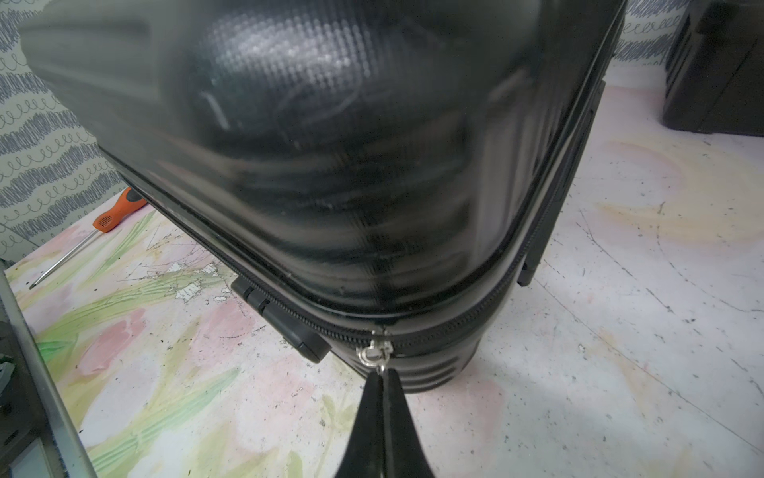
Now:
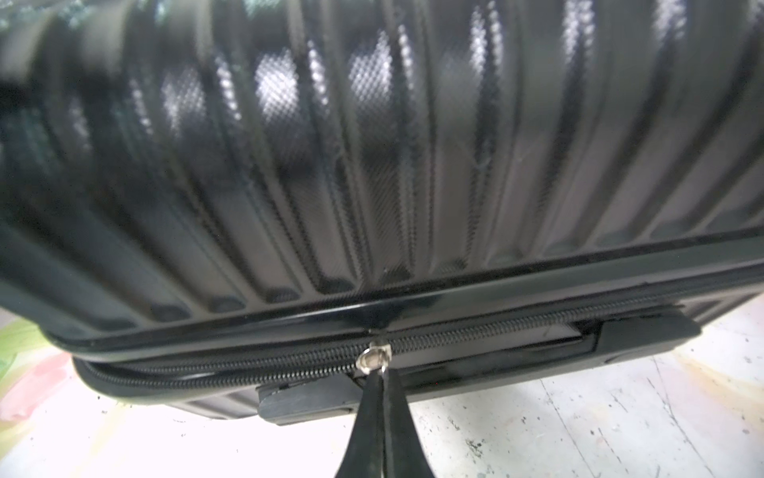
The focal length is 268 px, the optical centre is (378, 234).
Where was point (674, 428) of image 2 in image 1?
[592, 247]
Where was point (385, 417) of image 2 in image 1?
on the gripper
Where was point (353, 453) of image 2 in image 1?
on the gripper
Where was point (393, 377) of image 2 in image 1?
on the gripper
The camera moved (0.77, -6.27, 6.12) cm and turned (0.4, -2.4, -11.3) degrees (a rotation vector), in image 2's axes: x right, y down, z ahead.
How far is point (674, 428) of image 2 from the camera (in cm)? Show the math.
In image 1: (592, 247)
Lens distortion: small, but non-square pixels can throw off triangulation
Depth by eye ≈ 16.8 cm
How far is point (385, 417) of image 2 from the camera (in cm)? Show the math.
In image 1: it moves with the camera, so can't triangulate
Depth by eye ≈ 7.2 cm
